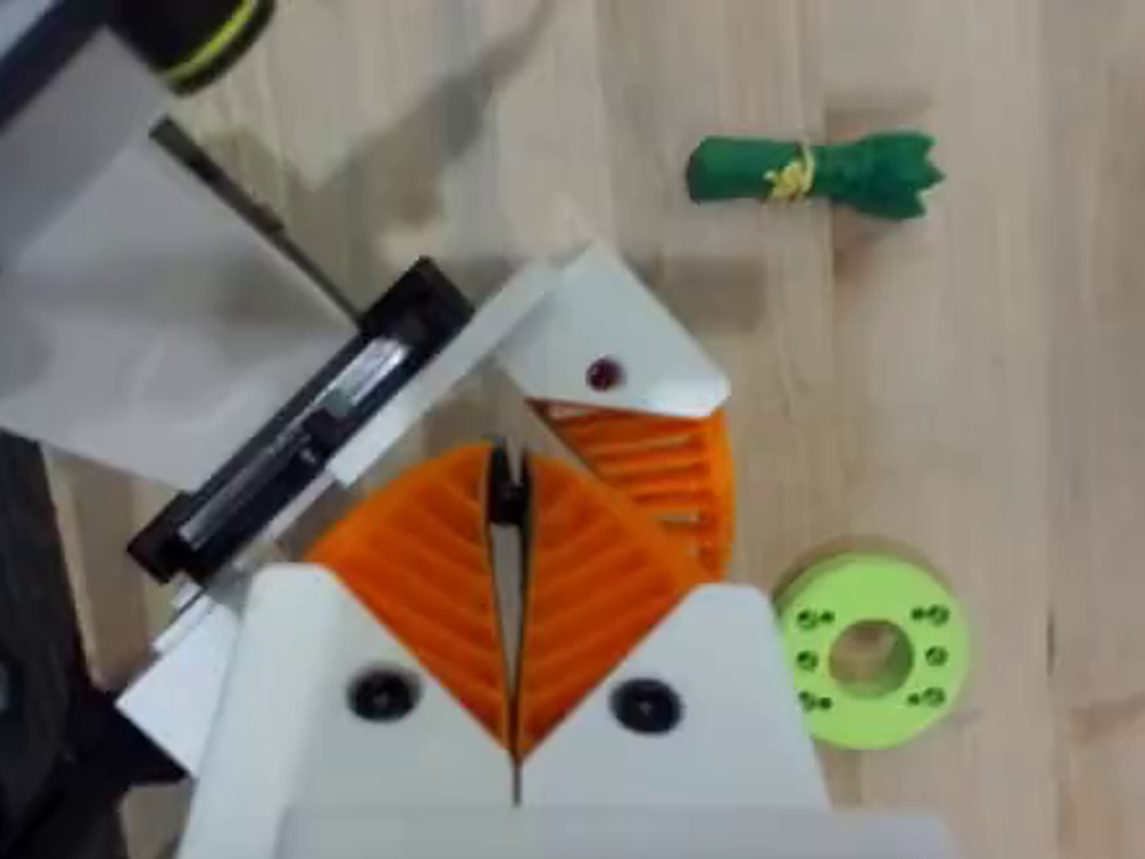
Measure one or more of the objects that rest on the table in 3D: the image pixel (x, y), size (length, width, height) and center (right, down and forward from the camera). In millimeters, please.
- green cloth bundle: [880, 175]; [96, 33, 27]; [95, -104, 401] mm

